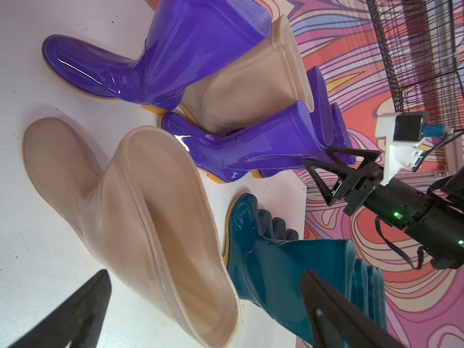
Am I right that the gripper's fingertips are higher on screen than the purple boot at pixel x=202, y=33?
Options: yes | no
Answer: no
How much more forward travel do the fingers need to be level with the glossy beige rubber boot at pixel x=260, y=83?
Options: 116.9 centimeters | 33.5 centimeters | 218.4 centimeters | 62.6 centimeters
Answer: 33.5 centimeters
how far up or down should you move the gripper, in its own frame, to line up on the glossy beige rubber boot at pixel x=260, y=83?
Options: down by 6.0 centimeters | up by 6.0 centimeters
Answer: up by 6.0 centimeters
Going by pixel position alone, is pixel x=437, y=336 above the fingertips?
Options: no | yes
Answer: no
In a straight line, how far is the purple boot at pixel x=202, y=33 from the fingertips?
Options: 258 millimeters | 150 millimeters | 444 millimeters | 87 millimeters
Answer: 258 millimeters
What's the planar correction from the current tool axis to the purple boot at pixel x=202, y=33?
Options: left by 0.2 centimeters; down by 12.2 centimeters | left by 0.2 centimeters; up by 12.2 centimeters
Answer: left by 0.2 centimeters; up by 12.2 centimeters
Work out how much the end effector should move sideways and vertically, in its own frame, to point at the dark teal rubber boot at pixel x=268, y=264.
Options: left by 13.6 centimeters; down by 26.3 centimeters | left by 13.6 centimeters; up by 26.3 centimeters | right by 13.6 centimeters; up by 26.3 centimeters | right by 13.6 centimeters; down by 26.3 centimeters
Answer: right by 13.6 centimeters; down by 26.3 centimeters
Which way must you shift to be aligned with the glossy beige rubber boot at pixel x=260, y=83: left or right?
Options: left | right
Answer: right
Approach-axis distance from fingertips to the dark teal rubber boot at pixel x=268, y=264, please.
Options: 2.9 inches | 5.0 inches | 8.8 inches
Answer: 8.8 inches
